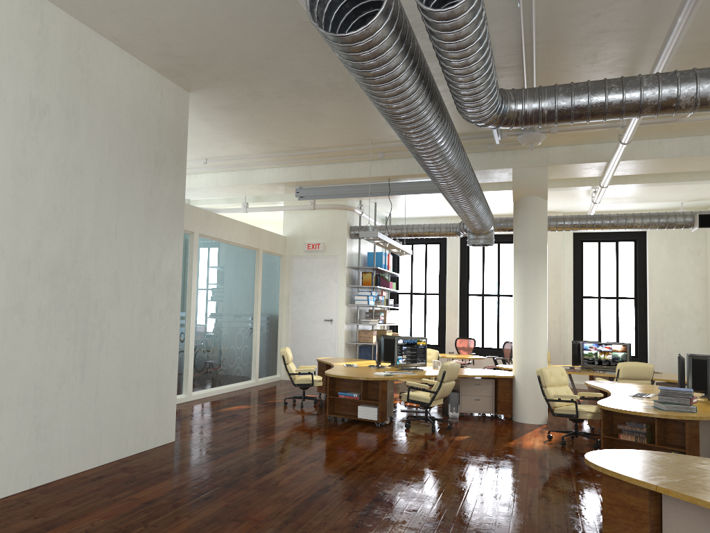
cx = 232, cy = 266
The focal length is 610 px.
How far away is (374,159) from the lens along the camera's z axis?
11.1 m

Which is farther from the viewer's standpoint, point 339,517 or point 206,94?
point 206,94

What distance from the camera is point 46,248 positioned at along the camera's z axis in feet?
18.6

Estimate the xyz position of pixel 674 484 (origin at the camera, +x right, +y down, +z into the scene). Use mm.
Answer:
(2585, 1269, 3590)

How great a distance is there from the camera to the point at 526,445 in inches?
323

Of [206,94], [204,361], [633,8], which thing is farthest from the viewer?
[204,361]

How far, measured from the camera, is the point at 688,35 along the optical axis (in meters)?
5.90

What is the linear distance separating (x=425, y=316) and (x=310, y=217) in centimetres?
507

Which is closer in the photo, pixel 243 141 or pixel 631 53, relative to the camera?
pixel 631 53

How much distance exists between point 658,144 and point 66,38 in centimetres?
863

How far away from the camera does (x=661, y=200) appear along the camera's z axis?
45.0ft

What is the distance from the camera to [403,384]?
1501 centimetres

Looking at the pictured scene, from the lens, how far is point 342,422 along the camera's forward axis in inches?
371

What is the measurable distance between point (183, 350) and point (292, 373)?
1965 millimetres

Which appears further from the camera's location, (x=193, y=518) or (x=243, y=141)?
(x=243, y=141)

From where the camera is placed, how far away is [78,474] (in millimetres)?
6010

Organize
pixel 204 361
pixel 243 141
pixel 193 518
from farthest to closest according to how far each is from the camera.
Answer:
pixel 204 361 → pixel 243 141 → pixel 193 518

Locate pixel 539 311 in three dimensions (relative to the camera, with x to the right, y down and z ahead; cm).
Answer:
(501, 74, 1001)

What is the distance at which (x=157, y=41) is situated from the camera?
6.46 m

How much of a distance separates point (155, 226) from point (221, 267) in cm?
507

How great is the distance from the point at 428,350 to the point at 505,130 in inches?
195

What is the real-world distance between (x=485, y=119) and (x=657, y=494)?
3.12 metres

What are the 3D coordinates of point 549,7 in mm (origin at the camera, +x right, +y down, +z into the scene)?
(2826, -2300, 5476)
